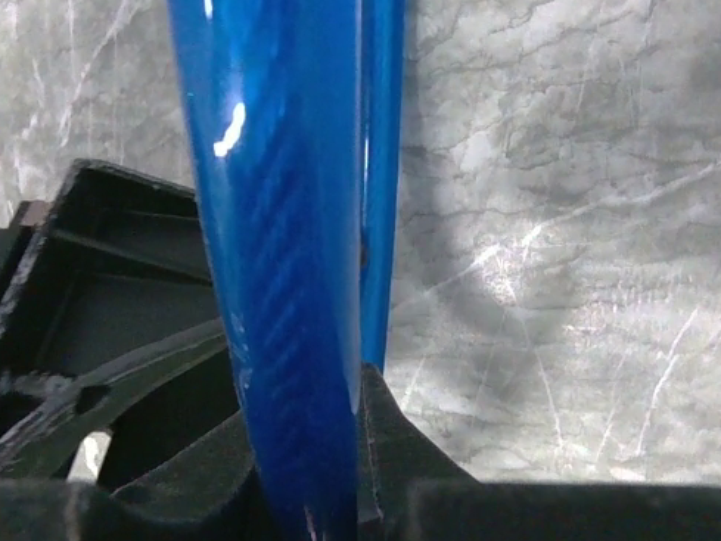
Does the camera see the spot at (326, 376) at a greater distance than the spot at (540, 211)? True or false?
False
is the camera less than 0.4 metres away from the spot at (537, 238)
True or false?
True
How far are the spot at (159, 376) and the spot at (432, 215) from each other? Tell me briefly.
roughly 0.095 metres
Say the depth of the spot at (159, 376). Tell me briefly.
It's 0.158 metres away.
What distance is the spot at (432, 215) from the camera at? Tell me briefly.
The spot at (432, 215) sits about 0.200 metres away.
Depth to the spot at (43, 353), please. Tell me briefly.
0.158 metres from the camera.
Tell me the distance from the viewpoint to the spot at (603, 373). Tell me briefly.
That's 0.189 metres.
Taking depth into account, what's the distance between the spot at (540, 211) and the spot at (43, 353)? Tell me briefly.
Just about 0.138 metres.
